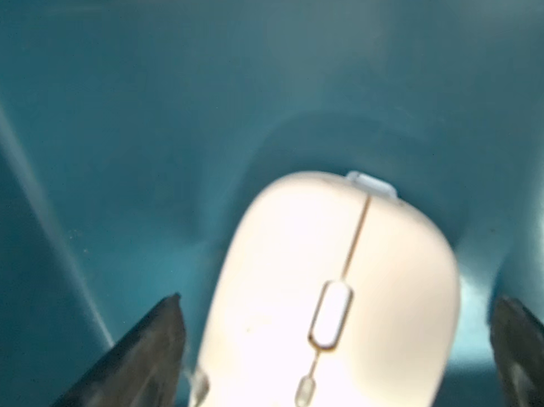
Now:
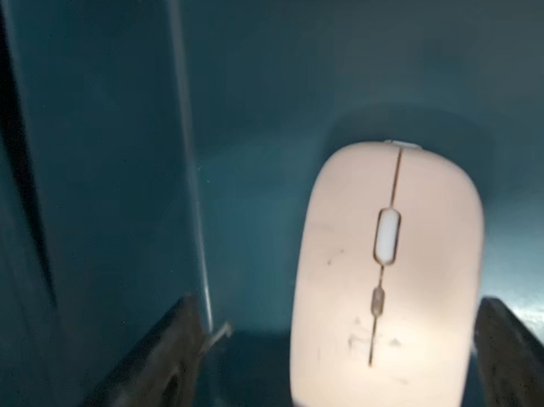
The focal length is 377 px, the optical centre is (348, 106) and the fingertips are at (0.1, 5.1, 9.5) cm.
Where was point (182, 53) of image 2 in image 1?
[3, 108]
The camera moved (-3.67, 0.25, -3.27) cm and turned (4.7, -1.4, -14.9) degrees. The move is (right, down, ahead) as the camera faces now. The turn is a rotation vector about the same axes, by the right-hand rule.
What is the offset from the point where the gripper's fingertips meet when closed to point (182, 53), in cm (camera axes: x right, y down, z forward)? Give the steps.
In image 1: (3, 108)
Lens distortion: small
Without the rotation = (3, 108) rotated by (-4.7, 1.4, 14.9) degrees = (28, 53)
Disparity in x = 28 − 182 = -154 px
Pixels from centre = 28 − 348 = -320 px
Depth = (focal length × move right − pixels from centre × move ahead) / disparity = (377 × (-3.67) − (-320) × (-3.27)) / (-154) = (-1383.59 − 1046.4) / (-154) = -2429.99 / (-154) = 15.8 cm
Right of the camera ≈ -6.9 cm
Down from the camera ≈ -2.0 cm
From the fingertips = (right, down, depth) − fingertips = (-6.9, -2.0, 15.8) − (0.1, 5.1, 9.5) = (-7.0, -7.1, 6.3) cm
If I closed now, would that point be between the fingertips? no
